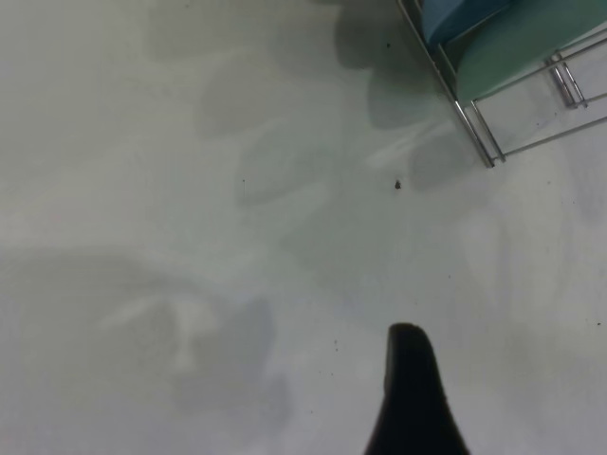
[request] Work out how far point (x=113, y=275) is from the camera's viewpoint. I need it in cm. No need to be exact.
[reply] 25
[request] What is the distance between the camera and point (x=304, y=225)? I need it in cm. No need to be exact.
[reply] 29
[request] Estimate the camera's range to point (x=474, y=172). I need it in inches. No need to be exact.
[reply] 13
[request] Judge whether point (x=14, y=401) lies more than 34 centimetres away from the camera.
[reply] no
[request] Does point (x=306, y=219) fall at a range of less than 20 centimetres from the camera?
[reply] no
